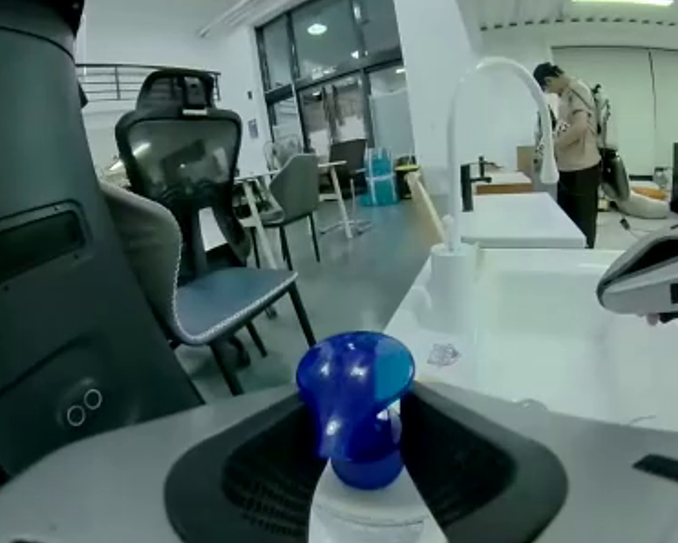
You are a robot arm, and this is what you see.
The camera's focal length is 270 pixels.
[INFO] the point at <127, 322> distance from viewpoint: 28.8 cm
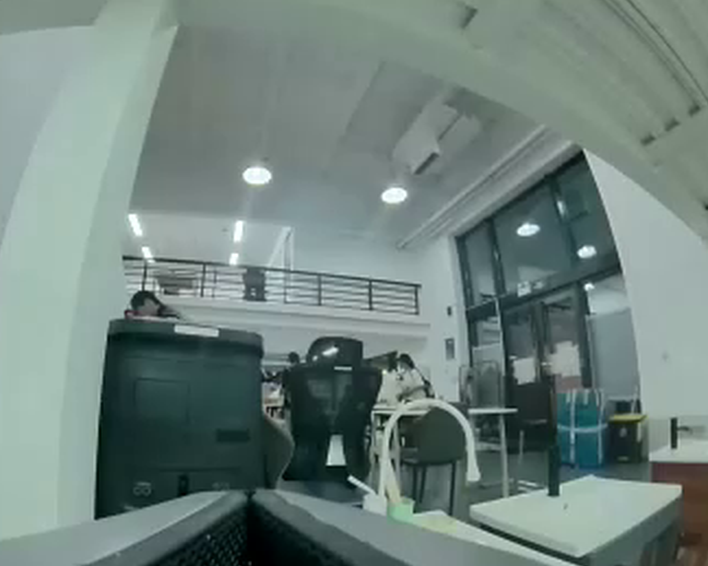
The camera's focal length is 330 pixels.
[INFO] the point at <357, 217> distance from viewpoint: 751.2 cm
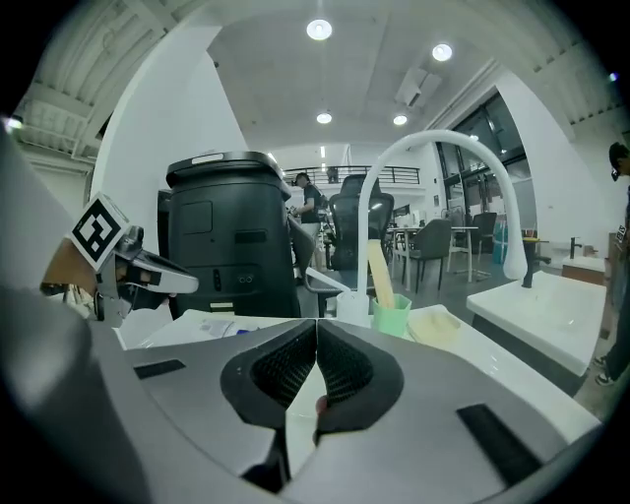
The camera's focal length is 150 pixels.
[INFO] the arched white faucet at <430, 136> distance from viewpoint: 12.9 cm
